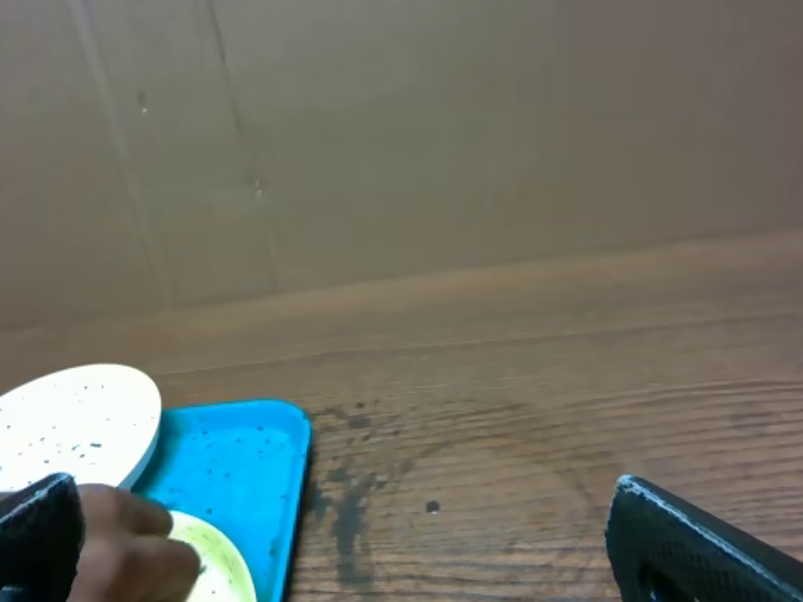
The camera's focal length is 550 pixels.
Which way is the white plate at (x=73, y=424) from the fingertips, left or right, and how far? Report lengths in cm.

21.7 left

How far is the tray at (x=224, y=473) from the end of the gripper fingers? Report lengths in cm. Digits only.

30.3

fingertips to the white plate at (x=73, y=424), forward component along the gripper's pointing direction only? Report lengths in cm. Digits only.

28.4

